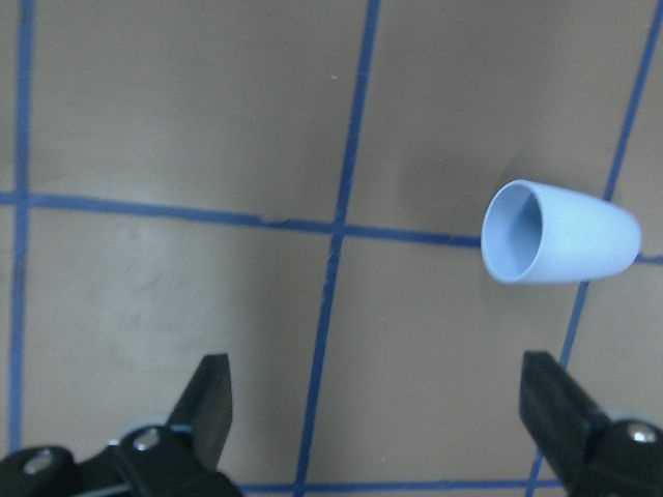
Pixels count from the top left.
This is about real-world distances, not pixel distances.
Determine the distance from the point at (30, 451) to the point at (293, 314). -> 31.7 centimetres
Which is more close to camera, the point at (320, 419) or the point at (276, 126)? -> the point at (276, 126)
Work out how far the point at (454, 200) is from the camera's viewpoint. -> 41.1 centimetres
How far from the camera would you say the point at (293, 314) is? -> 41.0 centimetres
